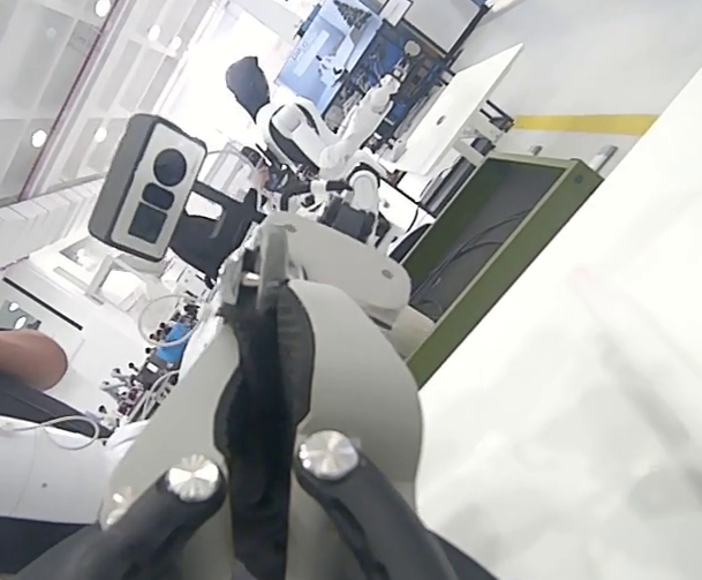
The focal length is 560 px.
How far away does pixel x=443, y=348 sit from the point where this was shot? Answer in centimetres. About 77.8 cm
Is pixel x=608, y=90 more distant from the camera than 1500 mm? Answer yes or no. Yes
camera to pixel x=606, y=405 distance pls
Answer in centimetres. About 42.9 cm
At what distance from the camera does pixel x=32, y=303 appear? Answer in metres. About 5.495 m
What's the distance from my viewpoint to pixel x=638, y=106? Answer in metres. About 2.722 m
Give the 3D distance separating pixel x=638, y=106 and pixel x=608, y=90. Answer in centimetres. About 43.9 cm
